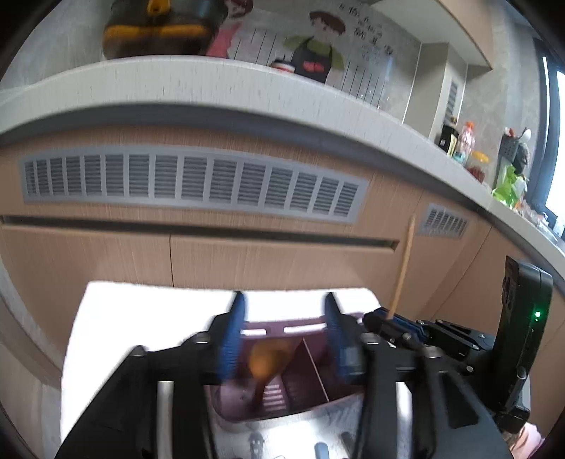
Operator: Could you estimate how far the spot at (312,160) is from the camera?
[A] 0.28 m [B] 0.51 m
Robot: [A]
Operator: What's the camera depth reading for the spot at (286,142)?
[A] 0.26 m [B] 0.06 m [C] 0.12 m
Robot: [A]
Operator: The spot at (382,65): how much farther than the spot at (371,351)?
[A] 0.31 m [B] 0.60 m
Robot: [B]
